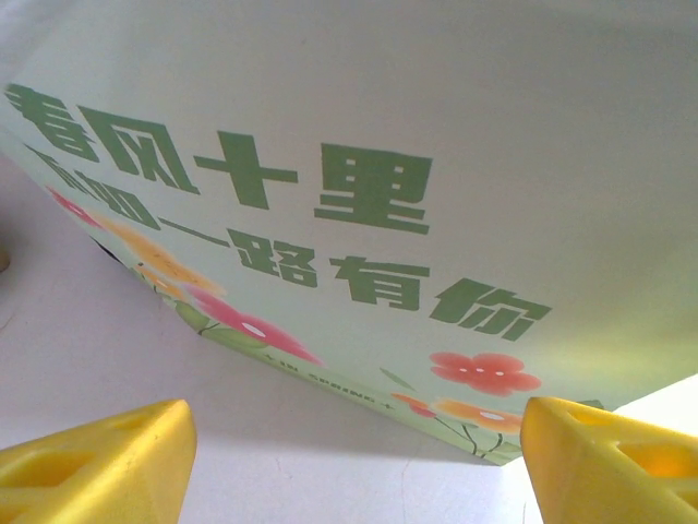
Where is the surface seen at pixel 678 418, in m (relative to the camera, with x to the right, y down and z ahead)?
(0.189, 0.090, 0.244)

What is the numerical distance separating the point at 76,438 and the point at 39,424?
250 millimetres

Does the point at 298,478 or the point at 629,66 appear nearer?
the point at 629,66

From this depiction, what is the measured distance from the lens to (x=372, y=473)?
0.783 feet

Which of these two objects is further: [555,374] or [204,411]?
[204,411]

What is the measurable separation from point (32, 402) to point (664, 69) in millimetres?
347

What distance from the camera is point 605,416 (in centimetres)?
7.9

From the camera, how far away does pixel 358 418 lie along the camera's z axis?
0.835 ft

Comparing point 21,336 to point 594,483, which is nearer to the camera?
point 594,483

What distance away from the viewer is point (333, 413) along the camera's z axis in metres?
0.257

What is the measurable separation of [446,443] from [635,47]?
0.790ft

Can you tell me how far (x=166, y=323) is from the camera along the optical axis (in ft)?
0.972

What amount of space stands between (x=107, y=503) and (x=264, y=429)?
202mm

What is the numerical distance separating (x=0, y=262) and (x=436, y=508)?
34.9 centimetres

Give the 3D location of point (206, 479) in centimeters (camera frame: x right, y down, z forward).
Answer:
(-8.1, 12.4, 24.2)

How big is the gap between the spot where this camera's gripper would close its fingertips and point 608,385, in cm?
6.8

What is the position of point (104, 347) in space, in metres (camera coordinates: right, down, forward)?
(-0.167, 0.059, 0.290)

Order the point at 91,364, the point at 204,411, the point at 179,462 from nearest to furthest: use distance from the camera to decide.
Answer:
the point at 179,462
the point at 204,411
the point at 91,364

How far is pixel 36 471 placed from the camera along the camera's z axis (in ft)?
0.227

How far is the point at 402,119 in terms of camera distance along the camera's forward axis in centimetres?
6.3

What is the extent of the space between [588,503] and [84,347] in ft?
1.027

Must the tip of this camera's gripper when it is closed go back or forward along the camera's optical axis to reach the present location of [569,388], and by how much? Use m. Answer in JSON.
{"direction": "forward", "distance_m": 0.027}

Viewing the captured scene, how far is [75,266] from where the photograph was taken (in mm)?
327

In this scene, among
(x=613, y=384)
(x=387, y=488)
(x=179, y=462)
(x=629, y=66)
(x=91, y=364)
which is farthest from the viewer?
(x=91, y=364)

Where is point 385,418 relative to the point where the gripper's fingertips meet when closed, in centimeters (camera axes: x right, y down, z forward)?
(2.0, 5.8, 15.9)

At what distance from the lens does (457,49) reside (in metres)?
0.050

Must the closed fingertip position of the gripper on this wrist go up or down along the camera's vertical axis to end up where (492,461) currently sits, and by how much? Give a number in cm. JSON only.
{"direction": "down", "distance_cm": 7.5}
